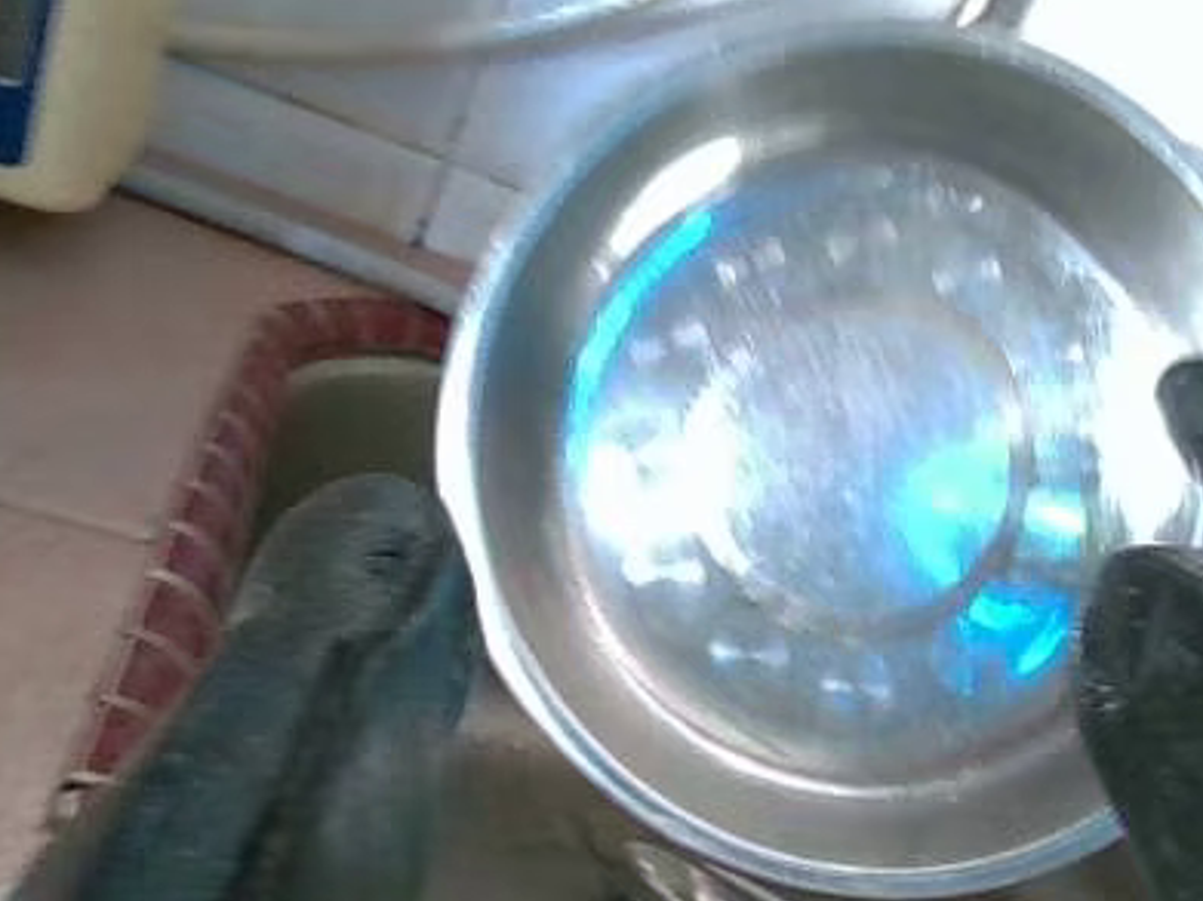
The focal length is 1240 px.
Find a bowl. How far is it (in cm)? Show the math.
Pixel: (804, 444)
Edge pixels: (679, 841), (1001, 43)
Apparent span = √((1001 − 679)² + (841 − 43)²) = 861 px
True span ≈ 15.7 cm
Distance from the camera = focal length × true span ÷ apparent span = 1240 × 15.7 ÷ 861 = 22.6 cm
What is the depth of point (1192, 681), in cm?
8.6
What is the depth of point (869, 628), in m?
0.239
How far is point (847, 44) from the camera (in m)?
0.227
